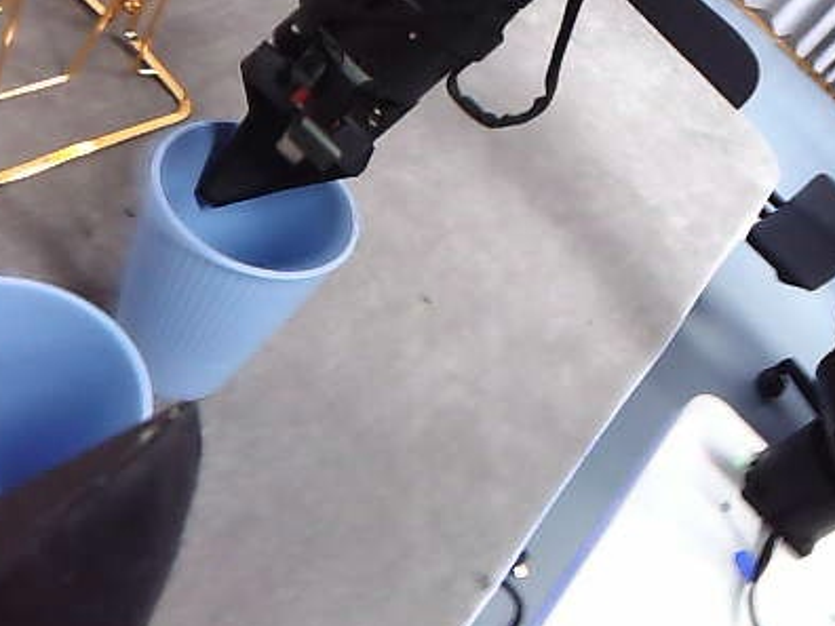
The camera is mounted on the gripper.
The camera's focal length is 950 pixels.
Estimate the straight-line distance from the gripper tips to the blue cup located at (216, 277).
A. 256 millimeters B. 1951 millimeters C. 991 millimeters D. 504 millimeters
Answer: A
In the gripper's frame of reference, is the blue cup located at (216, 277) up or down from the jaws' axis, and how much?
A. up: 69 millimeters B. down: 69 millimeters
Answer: B
